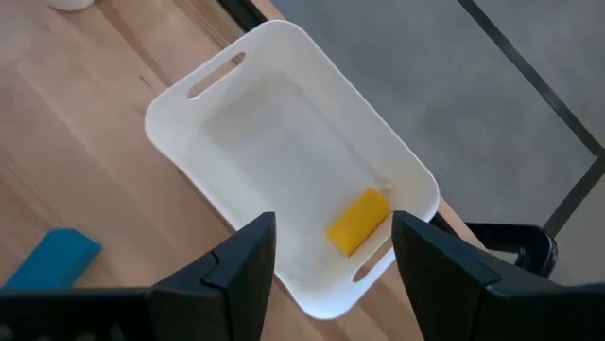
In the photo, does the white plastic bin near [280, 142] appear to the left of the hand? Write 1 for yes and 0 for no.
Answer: 1
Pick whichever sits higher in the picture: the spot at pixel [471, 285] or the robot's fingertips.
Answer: In the picture, the robot's fingertips appear higher than the spot at pixel [471, 285].
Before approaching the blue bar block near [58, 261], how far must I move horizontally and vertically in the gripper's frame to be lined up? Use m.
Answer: Go 0.196 m left and 0.085 m down.
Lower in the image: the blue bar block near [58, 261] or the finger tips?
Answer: The blue bar block near [58, 261] is lower in the image.
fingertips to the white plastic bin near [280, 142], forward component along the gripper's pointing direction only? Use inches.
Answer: 7.7 in or so.
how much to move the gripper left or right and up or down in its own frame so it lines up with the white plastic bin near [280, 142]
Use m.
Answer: Move 0.039 m left and 0.024 m down.
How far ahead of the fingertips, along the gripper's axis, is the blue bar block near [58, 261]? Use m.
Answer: 0.090 m or so.
